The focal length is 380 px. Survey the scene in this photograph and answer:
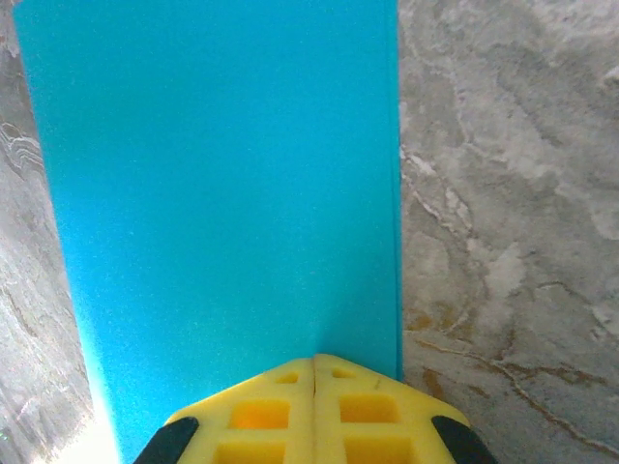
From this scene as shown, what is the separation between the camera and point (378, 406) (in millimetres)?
71

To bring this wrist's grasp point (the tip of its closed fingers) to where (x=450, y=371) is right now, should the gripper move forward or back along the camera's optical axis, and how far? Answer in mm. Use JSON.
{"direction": "back", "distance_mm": 17}

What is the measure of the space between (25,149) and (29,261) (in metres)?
0.058

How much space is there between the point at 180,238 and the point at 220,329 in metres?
0.029

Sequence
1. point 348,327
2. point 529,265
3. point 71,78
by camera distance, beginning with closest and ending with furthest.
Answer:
1. point 529,265
2. point 348,327
3. point 71,78

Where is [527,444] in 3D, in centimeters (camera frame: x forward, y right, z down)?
(7.1, 4.1, 4.0)

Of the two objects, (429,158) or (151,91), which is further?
(151,91)

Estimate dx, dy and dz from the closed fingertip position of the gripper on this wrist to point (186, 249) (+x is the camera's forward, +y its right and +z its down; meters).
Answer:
(0.016, -0.037, -0.030)

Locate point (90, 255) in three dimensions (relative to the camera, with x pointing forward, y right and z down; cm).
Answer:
(14.6, -8.6, 0.9)

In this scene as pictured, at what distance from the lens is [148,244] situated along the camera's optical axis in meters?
0.120

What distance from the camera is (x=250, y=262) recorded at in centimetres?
9.6

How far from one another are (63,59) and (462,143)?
0.128 m

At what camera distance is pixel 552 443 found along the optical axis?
6.8 centimetres

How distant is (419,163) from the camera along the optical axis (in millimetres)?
70

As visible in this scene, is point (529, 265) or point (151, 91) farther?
point (151, 91)

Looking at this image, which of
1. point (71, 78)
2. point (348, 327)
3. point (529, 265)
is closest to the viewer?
point (529, 265)

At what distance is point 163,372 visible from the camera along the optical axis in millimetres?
133

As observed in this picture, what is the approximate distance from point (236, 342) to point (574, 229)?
0.279 ft

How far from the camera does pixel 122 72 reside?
107mm

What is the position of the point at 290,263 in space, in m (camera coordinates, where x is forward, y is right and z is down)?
(0.089, -0.005, 0.007)

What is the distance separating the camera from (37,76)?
13.2 centimetres

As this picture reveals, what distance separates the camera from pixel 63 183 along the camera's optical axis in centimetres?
14.2

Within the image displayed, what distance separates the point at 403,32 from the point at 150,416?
15.7cm

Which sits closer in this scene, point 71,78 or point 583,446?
point 583,446

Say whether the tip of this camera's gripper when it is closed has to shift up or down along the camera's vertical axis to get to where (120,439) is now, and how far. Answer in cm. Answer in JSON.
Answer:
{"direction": "down", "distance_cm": 5.9}

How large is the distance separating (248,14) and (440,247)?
6.3 centimetres

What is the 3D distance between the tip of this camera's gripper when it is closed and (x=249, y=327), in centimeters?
2.2
